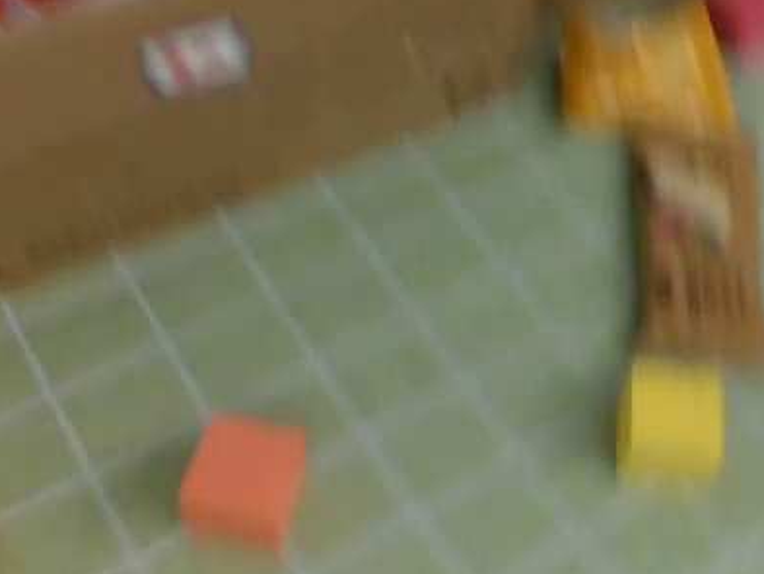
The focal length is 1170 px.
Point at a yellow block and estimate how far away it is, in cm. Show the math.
Pixel: (667, 419)
Opposite edges: (619, 418), (724, 425)
Size in the image = sqrt((724 - 619)**2 + (425 - 418)**2) = 105 px
True size ~ 4.0 cm
Distance = focal length * true size / size in the image = 1170 * 4.0 / 105 = 44.6 cm
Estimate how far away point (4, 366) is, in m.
0.49
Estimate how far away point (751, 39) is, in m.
0.62
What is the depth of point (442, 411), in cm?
48.8
